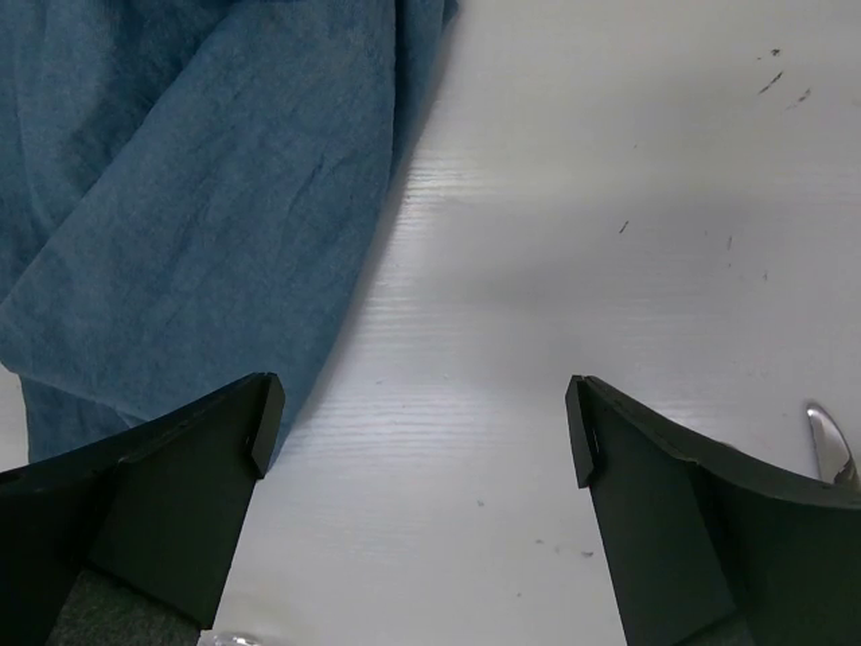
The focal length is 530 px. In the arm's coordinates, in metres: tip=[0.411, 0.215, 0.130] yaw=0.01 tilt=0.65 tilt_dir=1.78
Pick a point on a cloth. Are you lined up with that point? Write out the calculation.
Cloth: pixel (202, 151)
Spot straight below the gripper: (465, 306)
Error right in the image ~ -0.100 m
Error up in the image ~ 0.069 m
Image right, in the arm's axes = (cos(yaw), sin(yaw)) = (cos(0.01), sin(0.01)) = (1.000, 0.010)
Image up, in the arm's axes = (-sin(yaw), cos(yaw)) = (-0.010, 1.000)
Move = error right * image right + error up * image up = -0.100 * (1.000, 0.010) + 0.069 * (-0.010, 1.000) = (-0.101, 0.068) m
Goal = tip + move = (0.411, 0.215) + (-0.101, 0.068) = (0.310, 0.283) m
Length of the move = sqrt((-0.101)**2 + 0.068**2) = 0.122 m
Lined up (within 0.02 m)? 0.122 >= 0.02, so no
